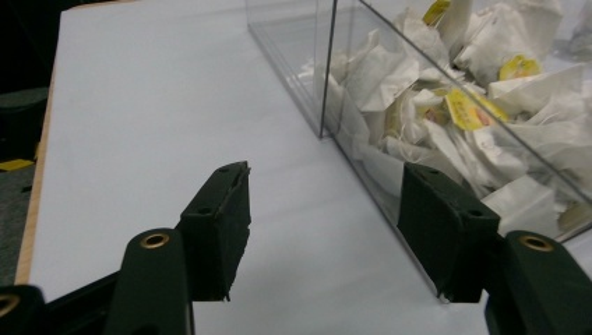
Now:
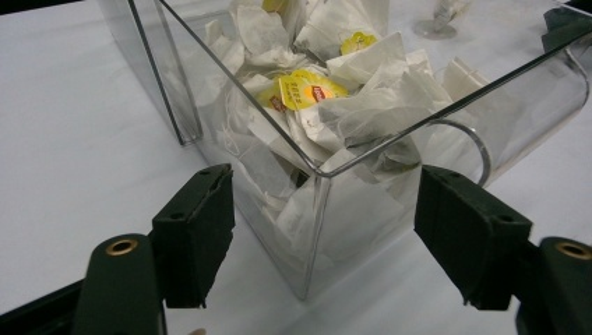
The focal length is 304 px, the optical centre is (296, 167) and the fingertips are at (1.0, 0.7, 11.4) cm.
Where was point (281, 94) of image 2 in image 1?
[450, 112]
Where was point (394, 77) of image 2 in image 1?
[570, 110]
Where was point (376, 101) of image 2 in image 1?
[557, 133]
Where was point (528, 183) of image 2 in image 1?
out of view
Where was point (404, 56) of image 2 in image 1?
[580, 88]
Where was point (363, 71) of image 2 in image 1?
[533, 99]
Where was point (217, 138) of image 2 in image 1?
[386, 143]
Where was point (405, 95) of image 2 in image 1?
[589, 131]
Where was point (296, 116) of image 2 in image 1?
[466, 136]
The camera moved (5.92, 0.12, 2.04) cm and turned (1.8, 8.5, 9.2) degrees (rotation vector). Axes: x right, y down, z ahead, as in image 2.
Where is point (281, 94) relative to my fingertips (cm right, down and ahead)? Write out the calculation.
Match in image 1: (450, 112)
Lens distortion: small
Corrected for the turn = (450, 112) rotated by (-1.8, -8.5, -9.2) degrees = (387, 106)
Shift in x = 387 - 281 = 106 px
Pixels from centre = 387 - 296 = 91 px
Depth = (focal length * move right - pixels from centre * move ahead) / shift = (304 * 5.92 - 91 * 2.04) / 106 = (1799.68 - 185.64) / 106 = 1614.04 / 106 = 15.2 cm
Right of the camera = (x - centre x) * depth / focal length = (281 - 296) * 15.2 / 304 = -0.8 cm
Down from the camera = (y - centre y) * depth / focal length = (94 - 167) * 15.2 / 304 = -3.6 cm
From the fingertips = (right, down, depth) - fingertips = (-0.8, -3.6, 15.2) - (1.0, 0.7, 11.4) = (-1.8, -4.3, 3.8) cm
Between the fingers? no
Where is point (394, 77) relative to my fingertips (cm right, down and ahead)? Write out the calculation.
Match in image 1: (570, 110)
Lens distortion: small
Corrected for the turn = (570, 110) rotated by (-1.8, -8.5, -9.2) degrees = (486, 91)
Shift in x = 486 - 394 = 92 px
Pixels from centre = 486 - 296 = 190 px
Depth = (focal length * move right - pixels from centre * move ahead) / shift = (304 * 5.92 - 190 * 2.04) / 92 = (1799.68 - 387.6) / 92 = 1412.08 / 92 = 15.3 cm
Right of the camera = (x - centre x) * depth / focal length = (394 - 296) * 15.3 / 304 = 4.9 cm
Down from the camera = (y - centre y) * depth / focal length = (77 - 167) * 15.3 / 304 = -4.5 cm
From the fingertips = (right, down, depth) - fingertips = (4.9, -4.5, 15.3) - (1.0, 0.7, 11.4) = (3.9, -5.2, 3.9) cm
Between the fingers? no
